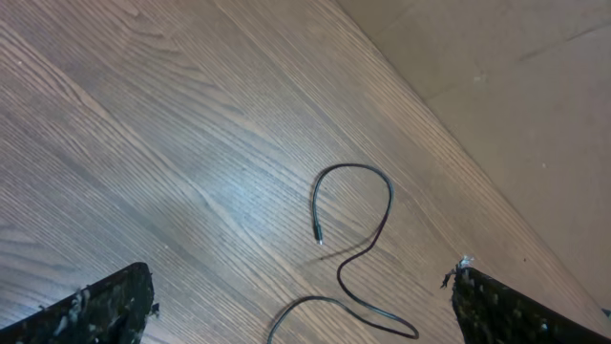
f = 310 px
Please give distance of the point at 574,132 from the point at 320,88. Measure in cm. Just the number.
Answer:
37.1
Please give distance of the point at 305,282 from the point at 361,260. Measure in cm. Just the number.
Answer:
9.9
Please give distance of the point at 311,312 from the point at 348,161. Measure in cm. Just the number.
Answer:
23.9
